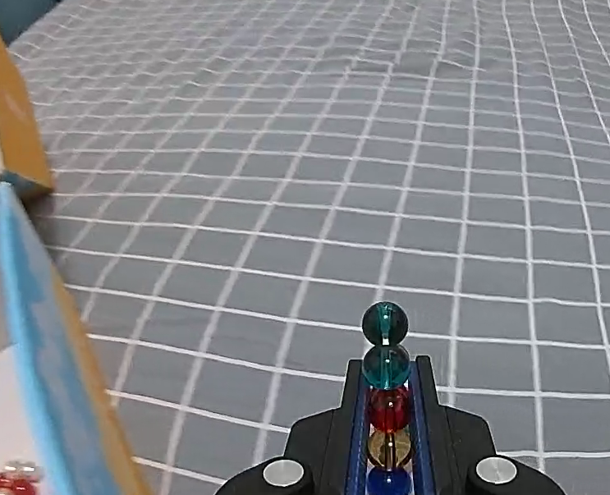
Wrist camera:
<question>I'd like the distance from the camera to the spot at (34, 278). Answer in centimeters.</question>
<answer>~23.9cm.</answer>
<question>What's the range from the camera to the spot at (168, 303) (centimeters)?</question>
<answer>~33.5cm.</answer>
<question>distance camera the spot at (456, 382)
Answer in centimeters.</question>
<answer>~27.1cm.</answer>
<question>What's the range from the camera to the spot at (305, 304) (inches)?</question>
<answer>~12.8in.</answer>
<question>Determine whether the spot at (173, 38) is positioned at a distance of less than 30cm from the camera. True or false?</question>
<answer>False.</answer>
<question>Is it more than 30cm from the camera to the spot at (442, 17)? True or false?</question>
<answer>True.</answer>
